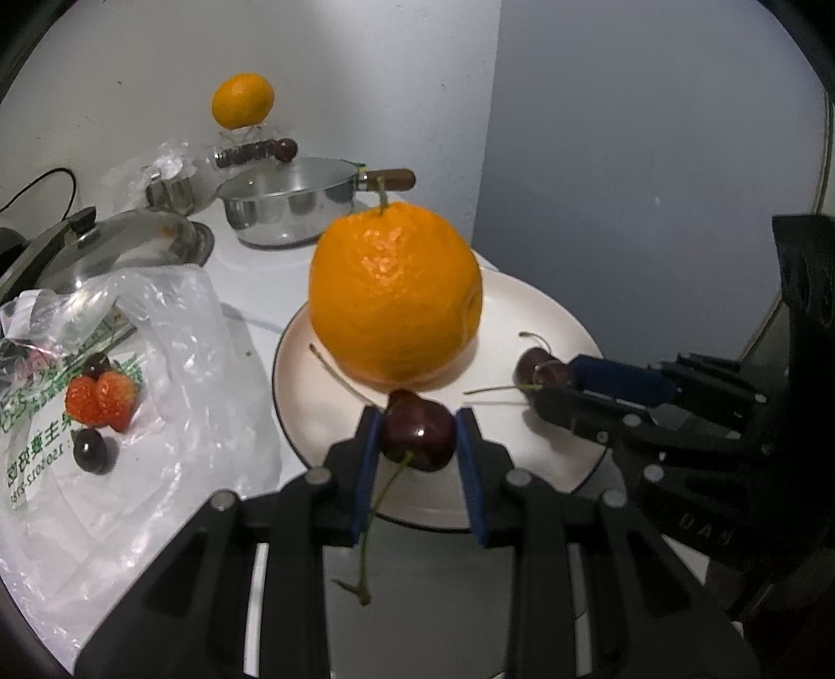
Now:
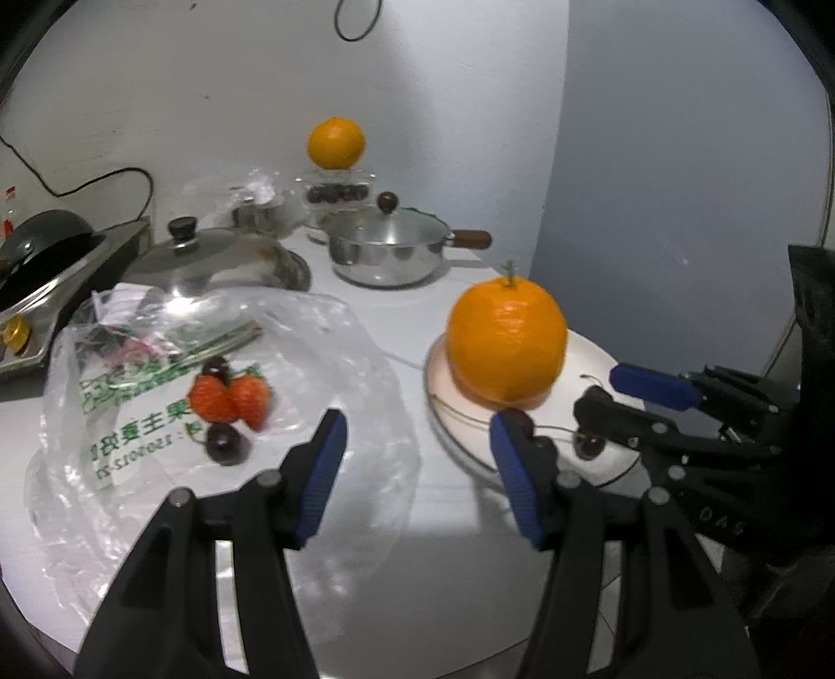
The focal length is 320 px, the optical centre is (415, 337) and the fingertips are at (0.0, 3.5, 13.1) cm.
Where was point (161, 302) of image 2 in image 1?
[49, 303]
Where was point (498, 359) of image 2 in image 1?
[359, 320]
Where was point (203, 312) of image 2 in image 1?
[79, 306]
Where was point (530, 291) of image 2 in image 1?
[408, 216]
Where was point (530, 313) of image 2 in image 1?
[406, 248]
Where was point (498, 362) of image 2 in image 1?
[358, 325]
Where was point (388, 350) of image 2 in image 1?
[272, 320]
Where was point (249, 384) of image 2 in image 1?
[107, 381]
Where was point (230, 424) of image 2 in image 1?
[97, 428]
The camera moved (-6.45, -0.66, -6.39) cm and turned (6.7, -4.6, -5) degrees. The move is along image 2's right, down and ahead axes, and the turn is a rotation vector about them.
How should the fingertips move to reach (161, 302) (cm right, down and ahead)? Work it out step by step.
Match in image 1: (49, 303)
Lens distortion: too large to triangulate
Depth ~ 21.8 cm
Right of the camera ~ -22.7 cm
Down from the camera ~ -3.2 cm
Offset = (right, down, depth) - fingertips = (-22.7, -3.2, 21.8) - (0.0, 3.5, 13.1) = (-22.7, -6.7, 8.7) cm
Between the fingers? no
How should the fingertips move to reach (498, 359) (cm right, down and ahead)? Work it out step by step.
Match in image 1: (359, 320)
Lens distortion: small
Without the rotation = (359, 320) rotated by (-6.7, 4.6, 5) degrees = (385, 354)
Disparity in x = 385 - 498 = -113 px
Pixels from centre = 385 - 415 = -30 px
Depth = (focal length * move right - pixels from centre * move ahead) / disparity = (320 * (-6.45) - (-30) * (-6.39)) / (-113) = (-2064 - 191.7) / (-113) = -2255.7 / (-113) = 20.0 cm
Right of the camera = (x - centre x) * depth / focal length = (498 - 415) * 20.0 / 320 = 5.2 cm
Down from the camera = (y - centre y) * depth / focal length = (359 - 337) * 20.0 / 320 = 1.4 cm
Offset = (right, down, depth) - fingertips = (5.2, 1.4, 20.0) - (0.0, 3.5, 13.1) = (5.2, -2.1, 6.9) cm
Between the fingers? no
